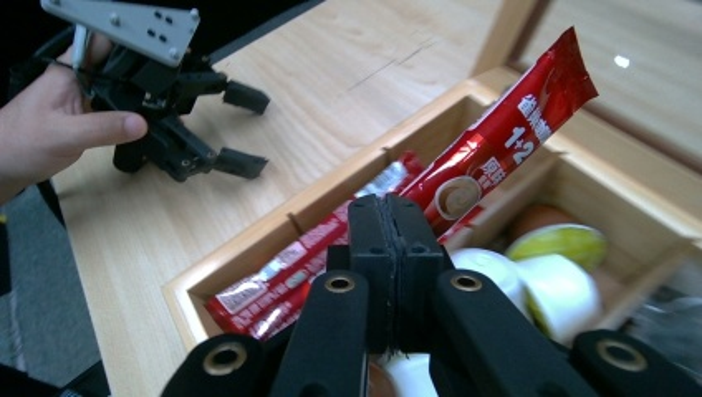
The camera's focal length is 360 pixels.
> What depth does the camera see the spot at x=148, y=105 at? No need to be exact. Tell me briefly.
26 cm, roughly.
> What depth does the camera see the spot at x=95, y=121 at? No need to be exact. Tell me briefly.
24 cm, roughly.
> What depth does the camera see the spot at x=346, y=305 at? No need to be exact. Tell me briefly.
6 cm, roughly.
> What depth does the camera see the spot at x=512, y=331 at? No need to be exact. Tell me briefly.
6 cm, roughly.
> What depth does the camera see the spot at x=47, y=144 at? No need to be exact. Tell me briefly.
24 cm, roughly.
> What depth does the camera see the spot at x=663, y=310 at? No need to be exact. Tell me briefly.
15 cm, roughly.
